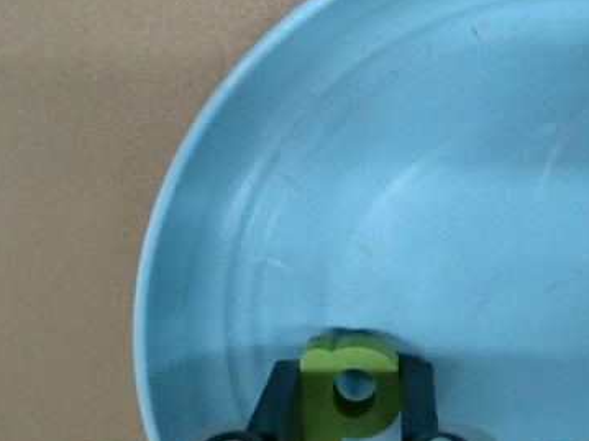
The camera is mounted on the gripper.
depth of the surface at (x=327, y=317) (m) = 0.164
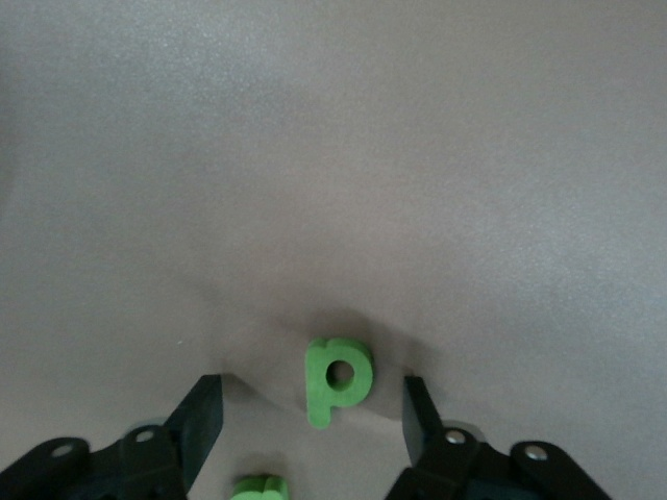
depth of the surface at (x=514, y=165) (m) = 0.138
